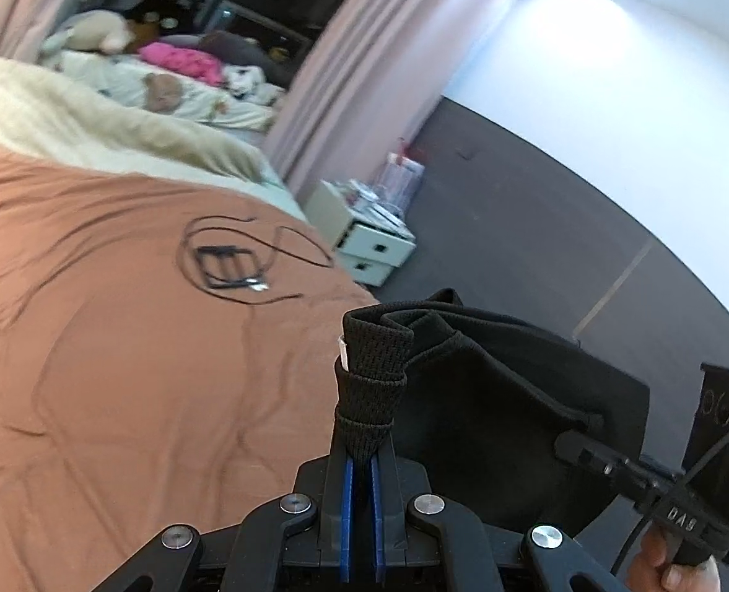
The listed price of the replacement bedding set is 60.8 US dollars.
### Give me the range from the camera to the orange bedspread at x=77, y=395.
roughly 35.5 cm

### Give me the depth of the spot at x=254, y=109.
roughly 147.6 cm

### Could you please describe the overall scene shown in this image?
The photograph shows a bedroom viewed from behind a black gripper that is grasping dark fabric. A bed with an orange-brown cover occupies the left side, with a dark cable lying on it, and a small white drawer unit stands beyond it near a dark grey wall. Pale pink curtains and a collection of soft items appear in the background.

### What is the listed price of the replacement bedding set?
The listed price of the replacement bedding set is 60.8 US dollars.

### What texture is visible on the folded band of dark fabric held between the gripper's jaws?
A ribbed, knitted texture.

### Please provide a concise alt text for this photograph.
A gripper holds up a piece of dark fabric beside a bed in a bedroom.

